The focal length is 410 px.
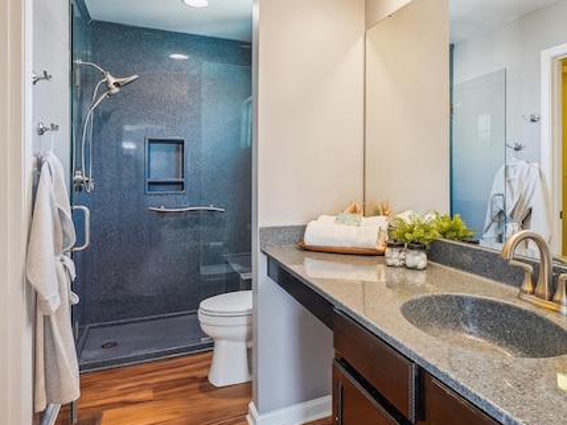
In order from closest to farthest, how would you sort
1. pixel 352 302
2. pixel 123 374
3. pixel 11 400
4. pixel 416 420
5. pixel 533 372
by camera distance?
pixel 533 372 < pixel 416 420 < pixel 352 302 < pixel 11 400 < pixel 123 374

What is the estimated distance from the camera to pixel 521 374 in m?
0.74

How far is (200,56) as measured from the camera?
138 inches

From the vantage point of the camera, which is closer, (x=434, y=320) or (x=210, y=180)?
(x=434, y=320)

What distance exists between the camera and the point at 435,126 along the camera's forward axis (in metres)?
1.77

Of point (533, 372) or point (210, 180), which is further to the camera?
point (210, 180)

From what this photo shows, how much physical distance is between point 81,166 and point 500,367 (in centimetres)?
311

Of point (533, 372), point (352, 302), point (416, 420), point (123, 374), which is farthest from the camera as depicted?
point (123, 374)

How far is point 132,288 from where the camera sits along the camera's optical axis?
11.5 feet

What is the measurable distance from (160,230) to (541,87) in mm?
3020

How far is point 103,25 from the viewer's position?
3309mm

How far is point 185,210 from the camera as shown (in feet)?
11.8

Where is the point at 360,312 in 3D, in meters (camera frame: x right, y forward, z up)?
(0.21, 1.12, -0.27)

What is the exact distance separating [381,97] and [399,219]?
706mm

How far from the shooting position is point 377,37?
2059 mm

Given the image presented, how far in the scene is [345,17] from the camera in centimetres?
211

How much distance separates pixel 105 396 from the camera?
2.46 m

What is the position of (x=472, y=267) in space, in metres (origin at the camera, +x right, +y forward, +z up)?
(0.71, 1.47, -0.21)

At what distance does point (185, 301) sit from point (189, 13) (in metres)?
2.28

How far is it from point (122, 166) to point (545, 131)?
3060 millimetres

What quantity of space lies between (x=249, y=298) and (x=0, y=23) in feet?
6.01

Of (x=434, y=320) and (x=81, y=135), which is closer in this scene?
(x=434, y=320)

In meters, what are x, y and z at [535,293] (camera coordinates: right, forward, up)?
(0.74, 1.13, -0.24)
